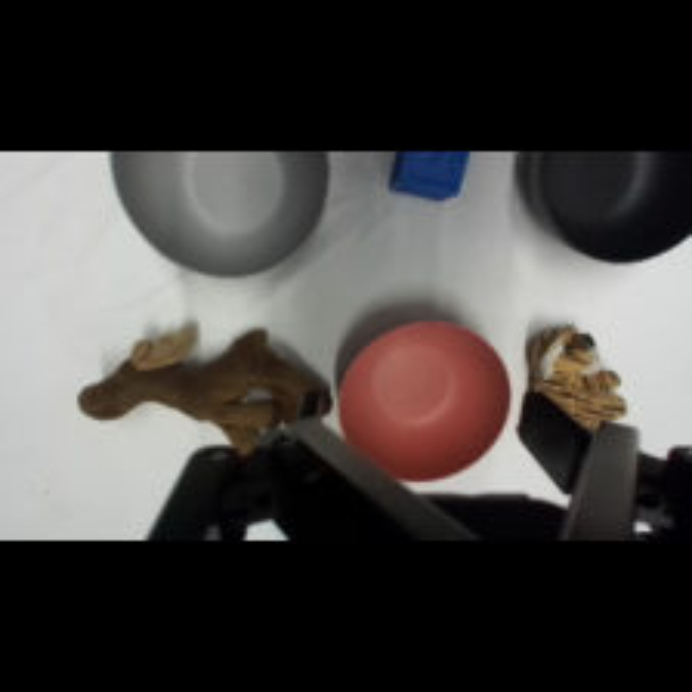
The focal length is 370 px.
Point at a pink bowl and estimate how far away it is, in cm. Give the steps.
Position in the image: (427, 400)
Endpoints: (373, 347), (482, 456)
Apparent size = sqrt((482 - 373)^2 + (456 - 347)^2) = 154 px
Actual size ≈ 16.8 cm
Distance from the camera = focal length * actual size / apparent size = 370 * 16.8 / 154 = 40.4 cm
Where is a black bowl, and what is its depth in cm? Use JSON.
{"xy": [610, 205], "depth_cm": 38.9}
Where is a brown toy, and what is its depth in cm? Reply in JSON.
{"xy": [217, 393], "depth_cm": 36.0}
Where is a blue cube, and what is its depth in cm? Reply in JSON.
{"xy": [437, 177], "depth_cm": 32.9}
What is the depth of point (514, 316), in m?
0.418
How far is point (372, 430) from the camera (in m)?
0.418
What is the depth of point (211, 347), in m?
0.404
